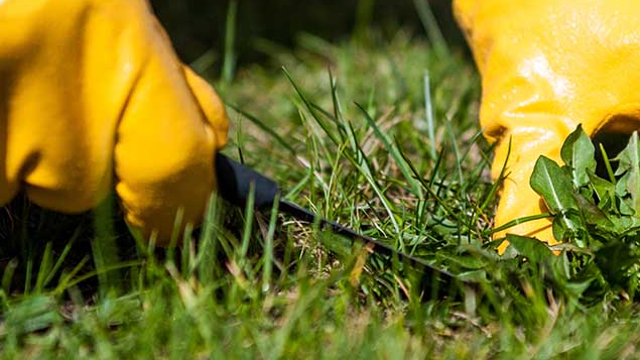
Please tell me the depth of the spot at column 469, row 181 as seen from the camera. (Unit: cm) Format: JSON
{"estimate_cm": 59.1}
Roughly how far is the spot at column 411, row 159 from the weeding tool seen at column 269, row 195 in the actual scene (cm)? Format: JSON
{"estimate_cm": 11.1}
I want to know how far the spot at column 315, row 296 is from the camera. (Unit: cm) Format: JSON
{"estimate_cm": 52.8}
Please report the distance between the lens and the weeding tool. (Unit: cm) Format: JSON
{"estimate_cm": 55.5}
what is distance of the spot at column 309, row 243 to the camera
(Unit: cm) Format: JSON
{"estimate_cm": 56.8}
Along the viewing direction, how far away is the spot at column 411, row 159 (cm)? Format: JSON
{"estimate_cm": 65.5}
